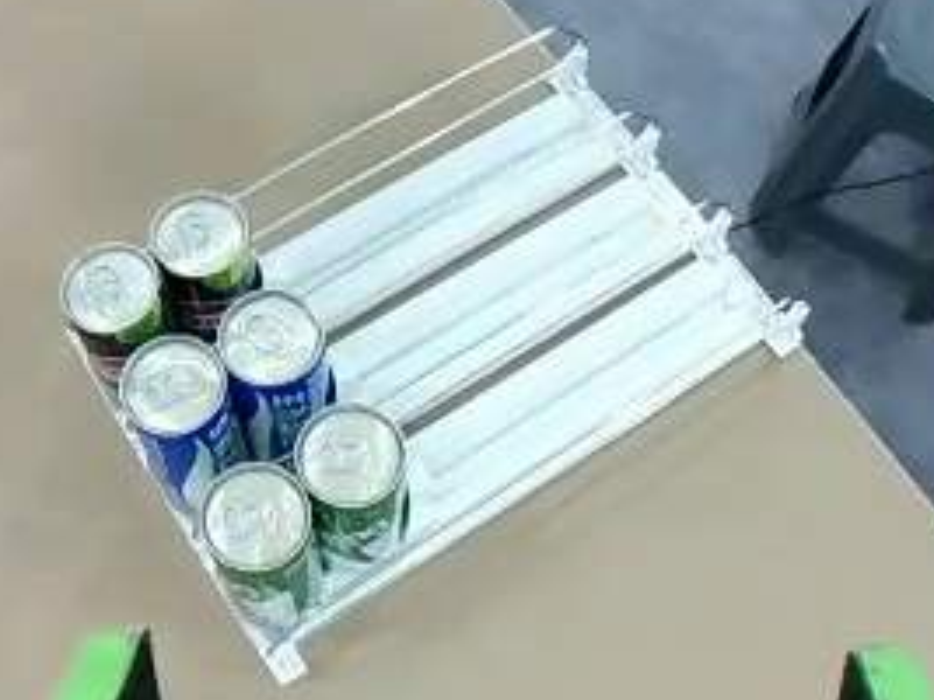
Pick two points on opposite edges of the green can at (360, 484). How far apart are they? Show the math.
Actual size: about 4.5 cm
Edges: (311, 489), (408, 481)
Size in pixels = sqrt((408 - 311)^2 + (489 - 481)^2) = 97 px
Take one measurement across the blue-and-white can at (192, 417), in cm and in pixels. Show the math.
Actual size: about 4.6 cm
Edges: (142, 440), (228, 401)
Size in pixels = sqrt((228 - 142)^2 + (440 - 401)^2) = 94 px
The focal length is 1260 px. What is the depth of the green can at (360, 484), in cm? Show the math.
Distance = focal length * actual size / size in pixels = 1260 * 4.5 / 97 = 58.5 cm
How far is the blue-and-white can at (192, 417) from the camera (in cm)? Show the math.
Distance = focal length * actual size / size in pixels = 1260 * 4.6 / 94 = 61.7 cm
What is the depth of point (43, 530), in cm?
69.5
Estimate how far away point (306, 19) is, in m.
0.858
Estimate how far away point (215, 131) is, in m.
0.815
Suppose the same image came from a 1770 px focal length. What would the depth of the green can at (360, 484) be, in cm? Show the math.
Distance = focal length * actual size / size in pixels = 1770 * 4.5 / 97 = 82.1 cm
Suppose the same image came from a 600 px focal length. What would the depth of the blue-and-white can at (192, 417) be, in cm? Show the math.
Distance = focal length * actual size / size in pixels = 600 * 4.6 / 94 = 29.4 cm
